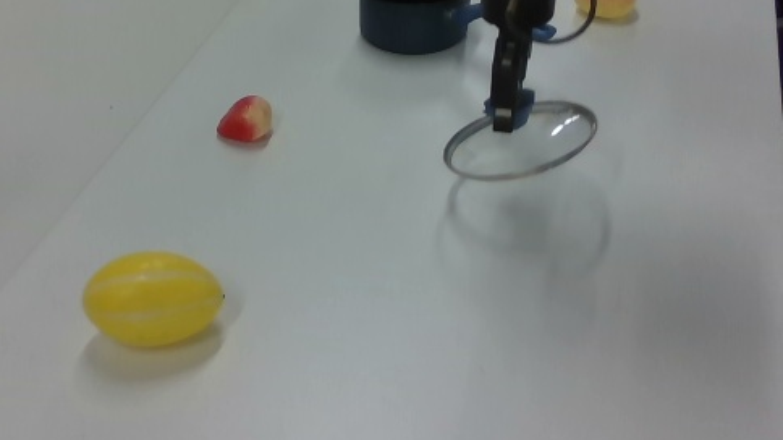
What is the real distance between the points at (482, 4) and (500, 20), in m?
0.030
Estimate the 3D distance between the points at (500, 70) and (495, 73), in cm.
0.7
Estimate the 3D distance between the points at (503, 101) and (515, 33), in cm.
7.1
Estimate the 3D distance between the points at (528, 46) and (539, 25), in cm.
3.2
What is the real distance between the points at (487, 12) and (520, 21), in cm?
3.6
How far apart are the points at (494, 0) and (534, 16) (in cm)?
4.3
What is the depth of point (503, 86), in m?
1.010
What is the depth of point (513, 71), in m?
0.995
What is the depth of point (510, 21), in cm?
99.8
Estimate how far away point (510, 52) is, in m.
1.004
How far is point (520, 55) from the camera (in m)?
1.018
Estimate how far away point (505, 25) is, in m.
1.003
